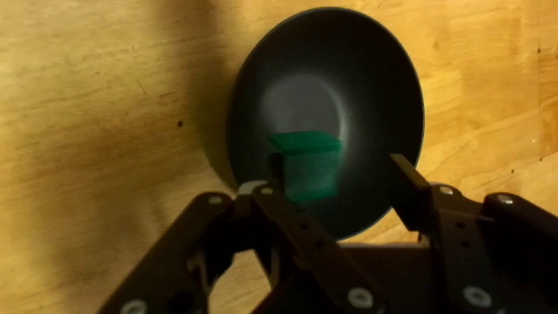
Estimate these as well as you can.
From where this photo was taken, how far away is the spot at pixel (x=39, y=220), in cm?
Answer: 24.9cm or so.
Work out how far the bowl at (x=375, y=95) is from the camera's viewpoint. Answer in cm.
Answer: Roughly 31.3cm from the viewpoint.
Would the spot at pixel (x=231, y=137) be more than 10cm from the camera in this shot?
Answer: yes
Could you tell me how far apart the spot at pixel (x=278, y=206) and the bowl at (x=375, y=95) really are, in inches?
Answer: Approximately 9.2in.
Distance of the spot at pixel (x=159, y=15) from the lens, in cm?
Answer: I'd say 26.7cm.
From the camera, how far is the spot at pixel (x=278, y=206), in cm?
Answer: The camera is 11.2cm from the spot at pixel (x=278, y=206).
